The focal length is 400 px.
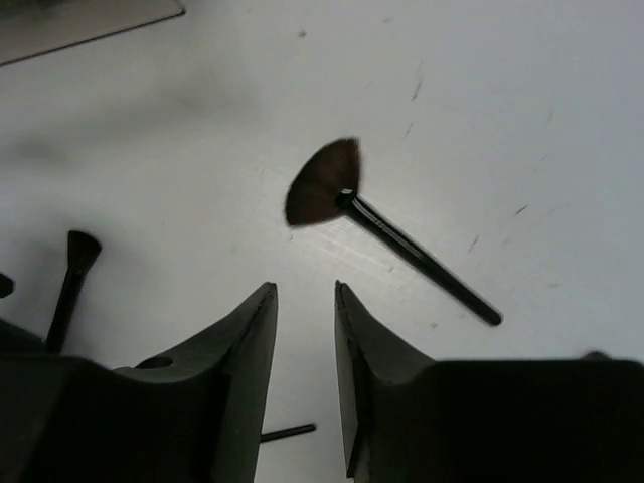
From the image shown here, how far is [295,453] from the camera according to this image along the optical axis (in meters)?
0.290

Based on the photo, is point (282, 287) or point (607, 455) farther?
point (282, 287)

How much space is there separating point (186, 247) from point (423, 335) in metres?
0.200

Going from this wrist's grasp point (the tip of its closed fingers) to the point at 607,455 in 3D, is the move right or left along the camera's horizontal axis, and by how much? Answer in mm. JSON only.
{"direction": "right", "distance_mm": 28}

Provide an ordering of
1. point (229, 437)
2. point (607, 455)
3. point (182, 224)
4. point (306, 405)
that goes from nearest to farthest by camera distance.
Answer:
point (607, 455) → point (229, 437) → point (306, 405) → point (182, 224)

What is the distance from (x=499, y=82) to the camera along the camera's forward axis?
31.5cm

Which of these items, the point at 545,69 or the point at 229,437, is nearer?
the point at 229,437

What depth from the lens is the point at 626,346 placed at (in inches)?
10.88

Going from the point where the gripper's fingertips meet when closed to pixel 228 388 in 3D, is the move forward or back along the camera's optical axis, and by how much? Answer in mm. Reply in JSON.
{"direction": "back", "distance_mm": 77}

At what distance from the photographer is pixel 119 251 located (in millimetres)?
329

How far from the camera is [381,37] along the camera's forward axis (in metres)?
0.332

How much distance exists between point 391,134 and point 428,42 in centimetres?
8.6

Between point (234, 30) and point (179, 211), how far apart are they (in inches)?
6.68

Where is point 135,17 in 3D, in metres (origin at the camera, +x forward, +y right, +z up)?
(0.362, -0.174, 0.213)

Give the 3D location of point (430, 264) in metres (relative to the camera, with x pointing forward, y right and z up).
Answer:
(0.293, 0.080, -0.012)

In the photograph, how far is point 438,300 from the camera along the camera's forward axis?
0.968ft

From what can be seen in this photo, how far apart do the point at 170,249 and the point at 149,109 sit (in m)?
0.128

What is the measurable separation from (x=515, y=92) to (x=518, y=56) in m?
0.031

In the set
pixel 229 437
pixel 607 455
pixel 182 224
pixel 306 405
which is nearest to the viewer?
pixel 607 455

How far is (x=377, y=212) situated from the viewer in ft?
1.014

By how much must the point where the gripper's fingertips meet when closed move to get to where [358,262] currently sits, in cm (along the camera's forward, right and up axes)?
(15.6, 3.4, 0.5)

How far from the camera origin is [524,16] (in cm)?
32.1

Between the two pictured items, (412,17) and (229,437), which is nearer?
(229,437)

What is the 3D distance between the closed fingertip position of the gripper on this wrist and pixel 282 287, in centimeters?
16.3

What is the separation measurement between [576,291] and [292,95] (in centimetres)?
27.0

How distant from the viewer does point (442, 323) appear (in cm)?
29.2

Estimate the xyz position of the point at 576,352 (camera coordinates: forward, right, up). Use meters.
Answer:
(0.279, 0.182, -0.075)
